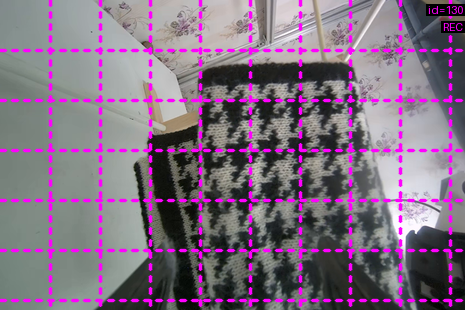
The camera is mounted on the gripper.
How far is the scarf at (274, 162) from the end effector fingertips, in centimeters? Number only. 4.3
